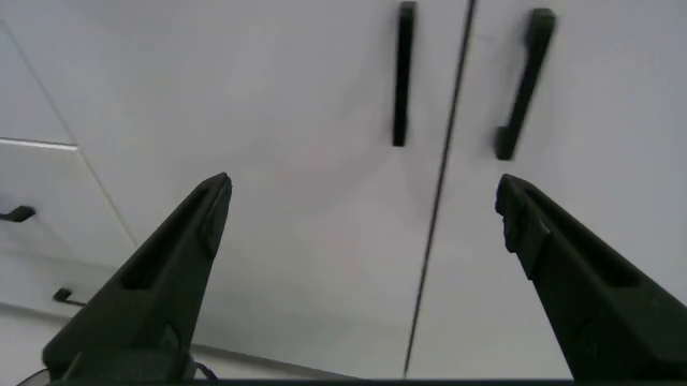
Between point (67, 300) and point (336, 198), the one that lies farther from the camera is point (67, 300).
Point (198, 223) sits 10 centimetres from the camera.
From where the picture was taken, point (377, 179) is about 32 centimetres away.
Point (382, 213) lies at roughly 34 centimetres from the camera.
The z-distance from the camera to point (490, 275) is 37 centimetres.
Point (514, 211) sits 11 centimetres from the camera.
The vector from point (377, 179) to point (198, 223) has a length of 23 centimetres.
